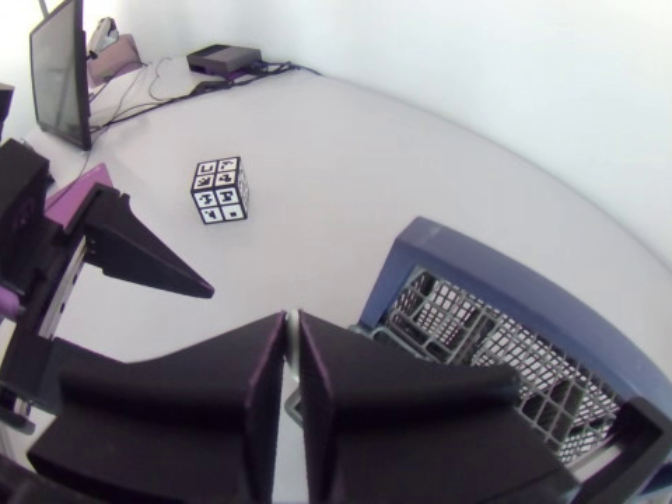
Query: Which is nearer in depth, the spot at column 28, row 191 or the spot at column 464, row 51?
Result: The spot at column 28, row 191
Query: Which is nearer in depth, the spot at column 364, row 314 or the spot at column 543, row 104?
Result: The spot at column 364, row 314
Query: What distance is the spot at column 340, row 95 from the camera at?
Result: 24.6 in
